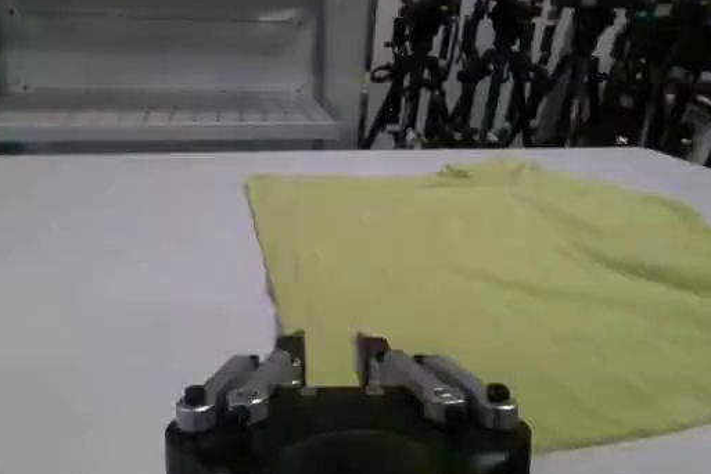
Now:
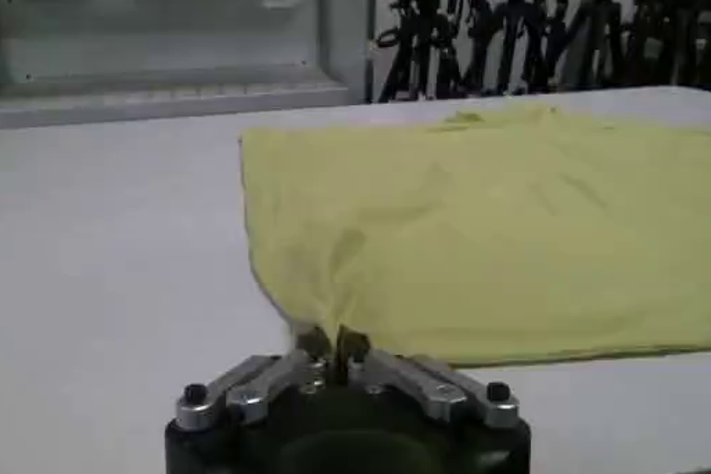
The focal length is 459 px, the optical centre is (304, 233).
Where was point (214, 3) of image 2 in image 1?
[214, 28]
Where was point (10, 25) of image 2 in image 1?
[10, 37]
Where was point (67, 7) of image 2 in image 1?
[68, 23]
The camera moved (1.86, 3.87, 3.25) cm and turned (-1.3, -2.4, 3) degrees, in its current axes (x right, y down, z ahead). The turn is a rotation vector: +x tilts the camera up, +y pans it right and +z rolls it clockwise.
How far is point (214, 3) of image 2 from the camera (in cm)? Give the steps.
Match in image 1: (214, 28)
Lens distortion: small
Corrected for the turn = (214, 28) rotated by (1.3, 2.4, -3) degrees = (222, 22)
Shift in y = 22 - 3 = 19 px
Pixels from centre = 22 - 233 = -211 px
Depth = (focal length * move down - pixels from centre * move ahead) / shift = (459 * 3.87 - (-211) * 3.25) / 19 = (1776.33 - (-685.75)) / 19 = 2462.08 / 19 = 129.6 cm
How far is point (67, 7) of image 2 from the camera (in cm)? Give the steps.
Match in image 1: (68, 23)
Lens distortion: small
Corrected for the turn = (68, 23) rotated by (1.3, 2.4, -3) degrees = (79, 27)
Shift in y = 27 - 7 = 20 px
Pixels from centre = 27 - 233 = -206 px
Depth = (focal length * move down - pixels from centre * move ahead) / shift = (459 * 3.87 - (-206) * 3.25) / 20 = (1776.33 - (-669.5)) / 20 = 2445.83 / 20 = 122.3 cm
